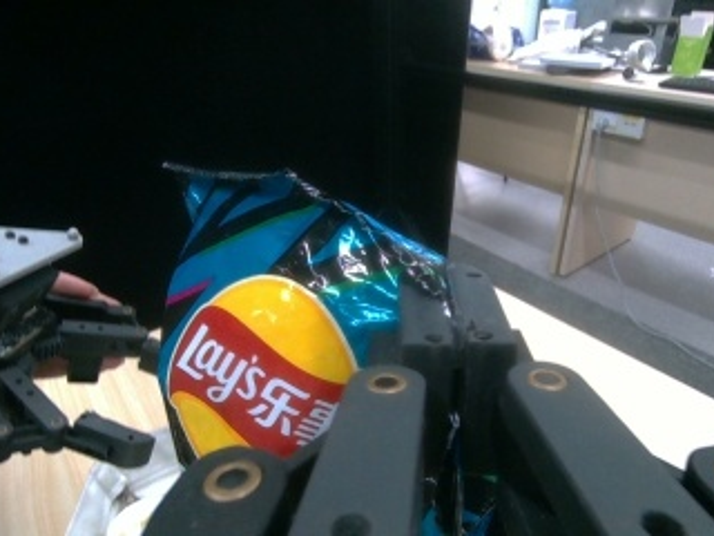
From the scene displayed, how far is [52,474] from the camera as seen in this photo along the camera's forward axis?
43.7 centimetres

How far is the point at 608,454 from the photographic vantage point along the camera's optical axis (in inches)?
2.15

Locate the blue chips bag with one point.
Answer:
(280, 336)

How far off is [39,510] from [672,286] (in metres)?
2.03

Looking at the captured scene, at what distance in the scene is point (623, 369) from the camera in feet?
1.66

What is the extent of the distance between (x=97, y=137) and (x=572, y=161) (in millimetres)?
1438

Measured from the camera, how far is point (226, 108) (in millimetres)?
1332

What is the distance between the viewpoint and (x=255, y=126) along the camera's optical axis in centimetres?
139.4

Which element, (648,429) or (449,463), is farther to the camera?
(648,429)

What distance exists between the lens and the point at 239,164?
141.4cm

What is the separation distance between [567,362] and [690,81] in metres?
1.28

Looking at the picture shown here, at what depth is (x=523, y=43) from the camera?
6.604ft

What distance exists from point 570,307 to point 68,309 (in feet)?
5.55

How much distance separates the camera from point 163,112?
1.25 meters

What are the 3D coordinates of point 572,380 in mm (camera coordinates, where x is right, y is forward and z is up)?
(32, 69, -17)

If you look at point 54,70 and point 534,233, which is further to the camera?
point 534,233

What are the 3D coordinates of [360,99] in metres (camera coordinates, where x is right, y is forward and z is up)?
(0.013, 1.534, 0.531)

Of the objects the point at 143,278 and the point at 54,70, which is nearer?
the point at 54,70
